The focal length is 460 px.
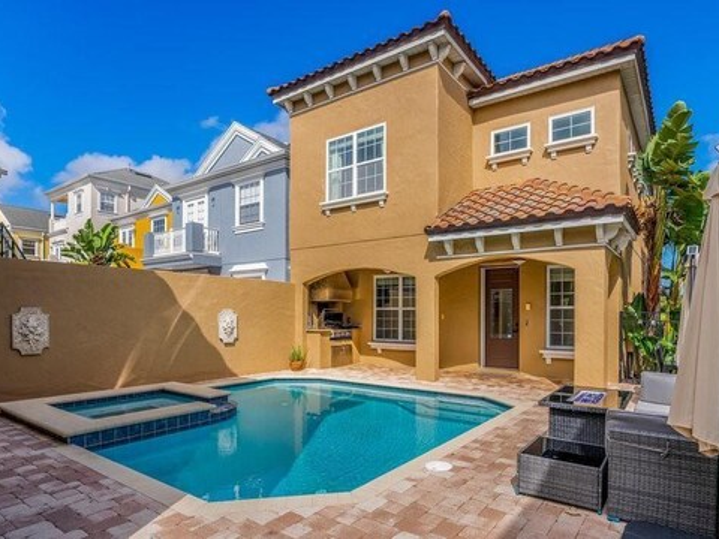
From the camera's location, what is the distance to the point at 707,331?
314 centimetres

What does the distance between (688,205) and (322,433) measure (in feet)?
32.4

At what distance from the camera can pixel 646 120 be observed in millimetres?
14052

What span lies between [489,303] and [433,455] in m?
8.26

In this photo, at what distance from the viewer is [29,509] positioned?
16.8ft

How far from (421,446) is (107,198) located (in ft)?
109

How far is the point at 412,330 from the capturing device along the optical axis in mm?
15159

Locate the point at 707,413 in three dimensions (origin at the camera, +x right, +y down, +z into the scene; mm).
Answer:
(2476, 1027, 3069)

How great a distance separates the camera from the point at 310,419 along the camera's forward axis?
31.7ft

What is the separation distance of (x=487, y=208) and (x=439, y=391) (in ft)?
15.7

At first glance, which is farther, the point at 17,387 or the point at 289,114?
the point at 289,114

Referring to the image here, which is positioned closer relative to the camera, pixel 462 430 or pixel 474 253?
pixel 462 430

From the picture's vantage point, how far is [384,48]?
41.8 feet

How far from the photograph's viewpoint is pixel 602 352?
9.48 meters

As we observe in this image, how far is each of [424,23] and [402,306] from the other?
8356 millimetres

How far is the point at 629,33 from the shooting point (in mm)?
10951

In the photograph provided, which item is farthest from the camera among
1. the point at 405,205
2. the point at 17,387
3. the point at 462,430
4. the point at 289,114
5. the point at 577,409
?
the point at 289,114

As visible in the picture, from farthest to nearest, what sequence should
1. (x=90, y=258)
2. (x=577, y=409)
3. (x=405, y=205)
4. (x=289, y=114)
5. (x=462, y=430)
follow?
(x=90, y=258)
(x=289, y=114)
(x=405, y=205)
(x=462, y=430)
(x=577, y=409)

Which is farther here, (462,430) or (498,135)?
(498,135)

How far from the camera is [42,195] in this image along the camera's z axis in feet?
120

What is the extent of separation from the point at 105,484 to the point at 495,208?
31.5ft

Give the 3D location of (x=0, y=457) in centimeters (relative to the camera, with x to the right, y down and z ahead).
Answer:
(-494, 261, 685)

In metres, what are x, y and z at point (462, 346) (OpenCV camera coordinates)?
(3.24, 2.41, 14.15)
